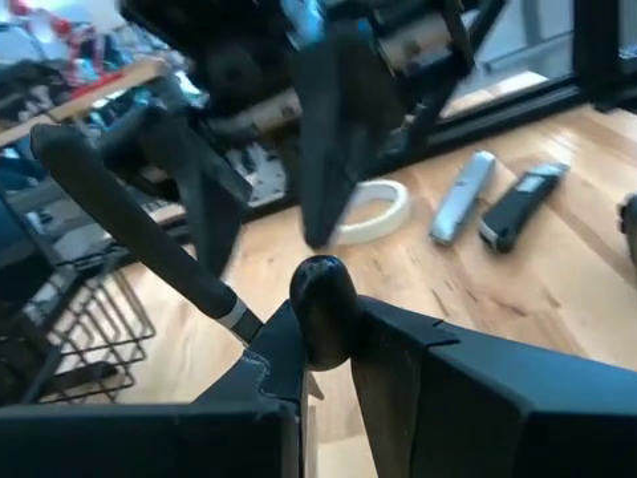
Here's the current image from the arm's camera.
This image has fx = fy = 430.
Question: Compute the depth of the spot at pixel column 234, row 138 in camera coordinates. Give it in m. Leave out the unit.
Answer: 0.220

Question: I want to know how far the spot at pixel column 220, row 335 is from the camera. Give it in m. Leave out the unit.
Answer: 0.394

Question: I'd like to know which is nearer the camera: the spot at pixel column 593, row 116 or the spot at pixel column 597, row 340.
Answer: spot at pixel column 597, row 340

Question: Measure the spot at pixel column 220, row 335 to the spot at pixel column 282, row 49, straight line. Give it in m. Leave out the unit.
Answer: 0.275

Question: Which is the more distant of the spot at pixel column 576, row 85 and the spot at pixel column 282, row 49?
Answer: spot at pixel column 576, row 85

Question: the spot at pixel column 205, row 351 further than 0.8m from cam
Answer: no

